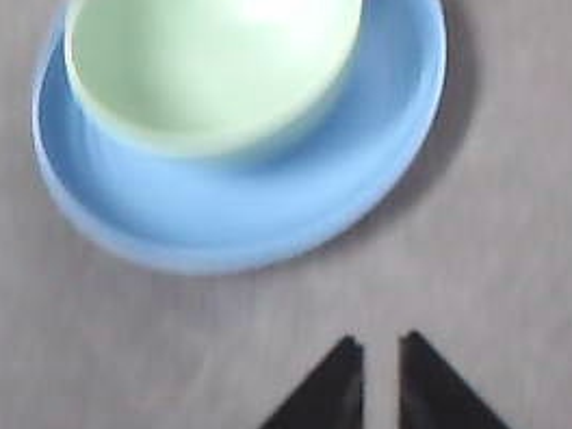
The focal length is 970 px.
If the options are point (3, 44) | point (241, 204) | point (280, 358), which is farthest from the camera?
point (3, 44)

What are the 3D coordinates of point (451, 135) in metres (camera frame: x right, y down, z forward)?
(0.077, -0.036, 0.446)

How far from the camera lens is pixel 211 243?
442mm

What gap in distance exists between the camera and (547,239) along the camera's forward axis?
0.41 meters

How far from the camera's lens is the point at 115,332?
17.56 inches

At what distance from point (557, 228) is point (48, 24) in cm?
29.1

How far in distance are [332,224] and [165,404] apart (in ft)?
0.34

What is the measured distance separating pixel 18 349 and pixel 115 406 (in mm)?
56

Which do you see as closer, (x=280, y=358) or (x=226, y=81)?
(x=280, y=358)

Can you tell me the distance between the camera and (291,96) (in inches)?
18.11

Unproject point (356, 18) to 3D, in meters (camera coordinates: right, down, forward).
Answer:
(0.031, -0.086, 0.421)

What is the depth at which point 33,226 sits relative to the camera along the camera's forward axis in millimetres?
480

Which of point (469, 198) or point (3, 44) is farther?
point (3, 44)

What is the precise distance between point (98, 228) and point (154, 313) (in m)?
0.04

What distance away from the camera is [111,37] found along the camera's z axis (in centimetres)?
46.8

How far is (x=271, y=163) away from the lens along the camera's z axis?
45.7cm

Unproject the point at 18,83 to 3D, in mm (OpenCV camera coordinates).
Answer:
(-138, -69, 519)

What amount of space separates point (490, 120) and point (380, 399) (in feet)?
0.45

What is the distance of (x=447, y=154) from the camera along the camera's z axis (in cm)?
44.3

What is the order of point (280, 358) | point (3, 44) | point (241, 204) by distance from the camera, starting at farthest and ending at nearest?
point (3, 44)
point (241, 204)
point (280, 358)

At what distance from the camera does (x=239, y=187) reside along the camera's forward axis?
0.46m

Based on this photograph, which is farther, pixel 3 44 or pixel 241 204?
pixel 3 44

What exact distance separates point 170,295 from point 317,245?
0.07m
